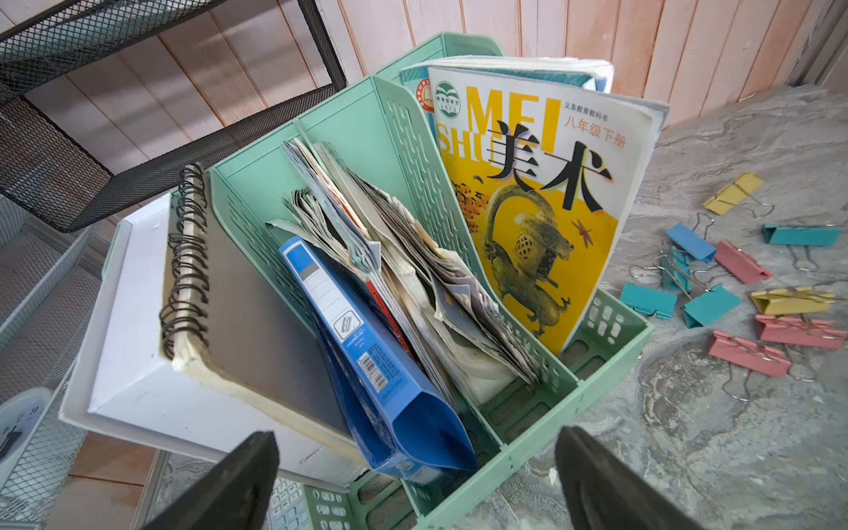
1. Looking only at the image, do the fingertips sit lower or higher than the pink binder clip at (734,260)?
Lower.
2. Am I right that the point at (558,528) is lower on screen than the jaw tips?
Yes.
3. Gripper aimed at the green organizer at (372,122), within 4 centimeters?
No.
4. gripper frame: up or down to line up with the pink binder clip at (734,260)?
Down.
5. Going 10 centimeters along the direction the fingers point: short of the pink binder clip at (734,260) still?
Yes.
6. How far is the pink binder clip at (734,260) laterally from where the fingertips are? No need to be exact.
Right: 36 centimeters.
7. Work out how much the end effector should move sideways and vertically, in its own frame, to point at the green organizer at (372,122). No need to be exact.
Left: 4 centimeters and up: 8 centimeters.
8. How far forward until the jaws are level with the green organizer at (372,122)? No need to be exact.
26 centimeters.
